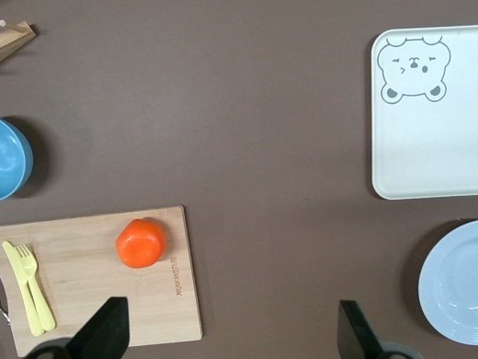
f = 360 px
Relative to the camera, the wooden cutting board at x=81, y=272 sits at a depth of 59.8cm.
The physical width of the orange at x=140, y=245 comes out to 7.5cm.
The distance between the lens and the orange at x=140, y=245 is 53.1cm.
